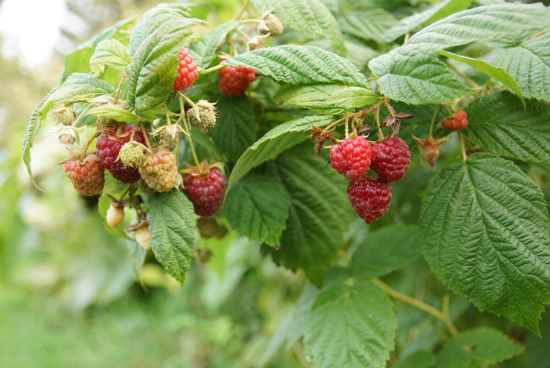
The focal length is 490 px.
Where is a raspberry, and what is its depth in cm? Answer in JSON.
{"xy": [113, 150], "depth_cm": 20.7}
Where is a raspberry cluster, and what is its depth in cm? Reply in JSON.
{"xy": [366, 159], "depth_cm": 20.0}
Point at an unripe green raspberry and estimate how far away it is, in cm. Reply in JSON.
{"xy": [160, 170], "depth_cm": 20.5}
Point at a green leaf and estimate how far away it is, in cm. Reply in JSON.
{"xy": [300, 65], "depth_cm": 21.4}
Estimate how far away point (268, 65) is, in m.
0.21
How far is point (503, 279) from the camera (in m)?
0.21
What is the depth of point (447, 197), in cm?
22.8
